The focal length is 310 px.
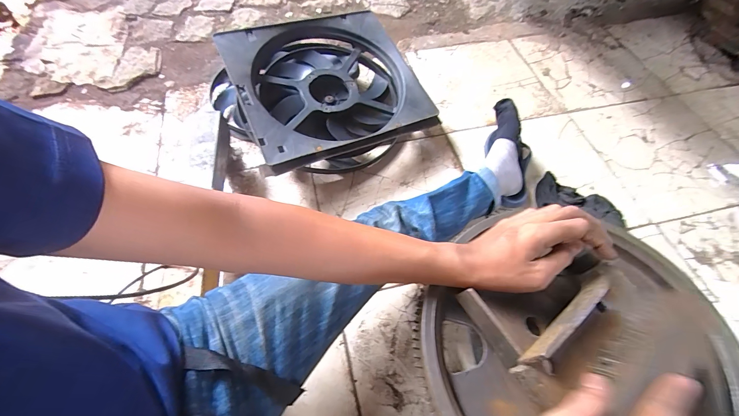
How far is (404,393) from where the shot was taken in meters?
0.595

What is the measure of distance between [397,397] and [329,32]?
0.960m

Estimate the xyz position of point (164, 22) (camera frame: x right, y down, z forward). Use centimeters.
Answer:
(-76.0, -68.4, 116.5)

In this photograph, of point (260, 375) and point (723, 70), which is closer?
point (260, 375)

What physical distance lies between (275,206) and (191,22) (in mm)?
1264

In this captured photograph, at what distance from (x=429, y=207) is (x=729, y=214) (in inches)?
31.75

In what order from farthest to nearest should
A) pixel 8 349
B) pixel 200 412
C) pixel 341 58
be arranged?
1. pixel 341 58
2. pixel 200 412
3. pixel 8 349

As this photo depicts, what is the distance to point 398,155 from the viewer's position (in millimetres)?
896

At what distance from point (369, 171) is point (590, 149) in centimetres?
63.7

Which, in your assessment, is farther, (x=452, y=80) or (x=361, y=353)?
(x=452, y=80)

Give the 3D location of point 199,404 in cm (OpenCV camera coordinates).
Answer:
(-17.3, 19.9, 31.9)

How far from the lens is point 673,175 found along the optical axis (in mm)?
852

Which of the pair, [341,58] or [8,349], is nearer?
[8,349]

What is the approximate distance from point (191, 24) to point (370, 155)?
0.902 m

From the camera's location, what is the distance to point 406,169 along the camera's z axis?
2.883 ft

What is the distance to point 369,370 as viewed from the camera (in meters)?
0.616

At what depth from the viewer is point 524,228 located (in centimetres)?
30.6

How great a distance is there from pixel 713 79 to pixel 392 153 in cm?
110.5

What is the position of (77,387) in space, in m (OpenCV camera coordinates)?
(-0.197, 0.120, 0.212)

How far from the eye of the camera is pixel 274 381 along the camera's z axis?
15.45 inches

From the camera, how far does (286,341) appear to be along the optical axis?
0.419m

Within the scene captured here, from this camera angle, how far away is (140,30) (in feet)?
3.755

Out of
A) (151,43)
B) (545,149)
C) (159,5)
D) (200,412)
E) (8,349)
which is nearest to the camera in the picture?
(8,349)
